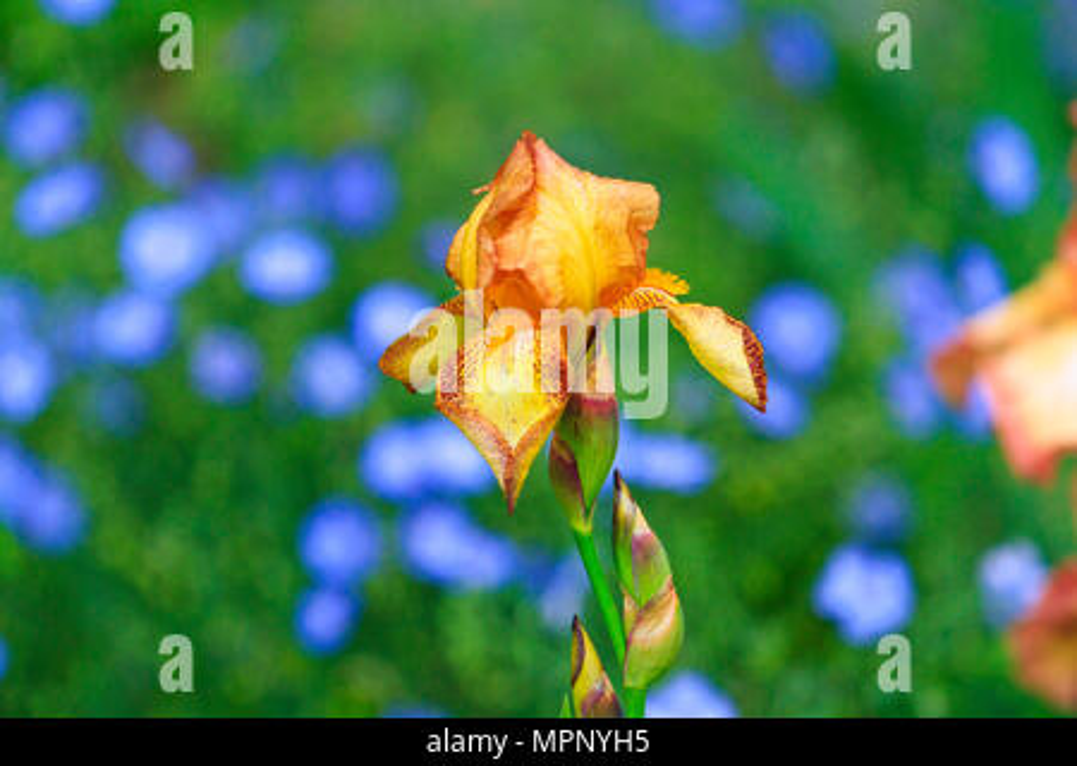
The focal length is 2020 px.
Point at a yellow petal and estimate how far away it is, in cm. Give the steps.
Pixel: (554, 235)
Edge pixels: (453, 245), (654, 223)
Apparent size = √((654 − 453)² + (245 − 223)²) = 202 px
Physical size ≈ 5.4 cm
Distance = focal length × physical size ÷ apparent size = 2020 × 5.4 ÷ 202 = 54.0 cm
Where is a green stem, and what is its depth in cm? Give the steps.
Pixel: (601, 592)
Edge pixels: (575, 530), (623, 664)
Apparent size = √((623 − 575)² + (664 − 530)²) = 142 px
Physical size ≈ 3.9 cm
Distance = focal length × physical size ÷ apparent size = 2020 × 3.9 ÷ 142 = 55.5 cm
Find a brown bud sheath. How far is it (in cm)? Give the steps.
Pixel: (654, 640)
Edge pixels: (635, 688), (671, 578)
Apparent size = √((671 − 635)² + (688 − 578)²) = 116 px
Physical size ≈ 3.2 cm
Distance = focal length × physical size ÷ apparent size = 2020 × 3.2 ÷ 116 = 55.7 cm
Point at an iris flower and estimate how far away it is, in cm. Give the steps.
Pixel: (544, 276)
Edge pixels: (410, 386), (654, 223)
Apparent size = √((654 − 410)² + (386 − 223)²) = 293 px
Physical size ≈ 7.8 cm
Distance = focal length × physical size ÷ apparent size = 2020 × 7.8 ÷ 293 = 53.8 cm
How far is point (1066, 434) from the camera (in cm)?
57.0
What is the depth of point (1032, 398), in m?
0.584
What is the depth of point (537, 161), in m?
0.541
